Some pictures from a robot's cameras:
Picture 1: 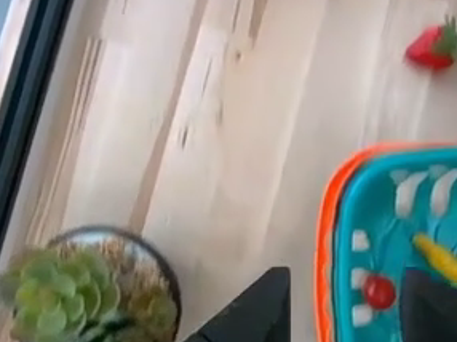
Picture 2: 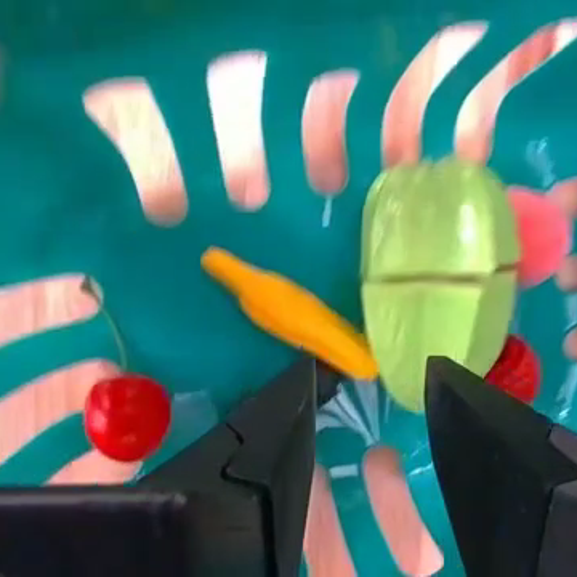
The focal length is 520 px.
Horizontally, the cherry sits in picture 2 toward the left.
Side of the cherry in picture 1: right.
